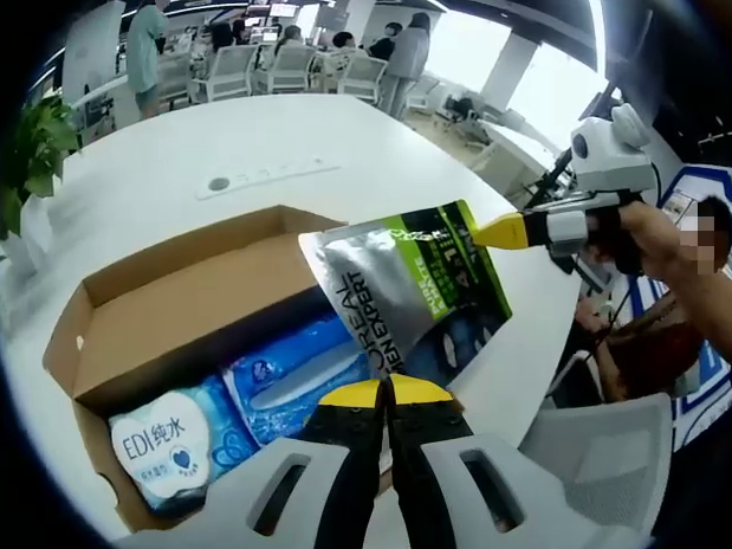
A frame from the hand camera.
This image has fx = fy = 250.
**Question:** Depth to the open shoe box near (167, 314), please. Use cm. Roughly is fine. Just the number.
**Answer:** 17

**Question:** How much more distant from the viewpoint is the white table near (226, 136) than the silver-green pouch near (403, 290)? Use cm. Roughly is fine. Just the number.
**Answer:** 33

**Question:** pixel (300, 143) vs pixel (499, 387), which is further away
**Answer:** pixel (300, 143)

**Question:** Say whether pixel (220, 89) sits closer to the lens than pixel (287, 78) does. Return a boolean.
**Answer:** True

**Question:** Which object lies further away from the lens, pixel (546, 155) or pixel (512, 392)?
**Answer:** pixel (546, 155)

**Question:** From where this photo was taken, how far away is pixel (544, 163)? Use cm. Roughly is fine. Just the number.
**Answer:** 158

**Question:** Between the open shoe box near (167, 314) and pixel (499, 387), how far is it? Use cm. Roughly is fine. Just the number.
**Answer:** 39

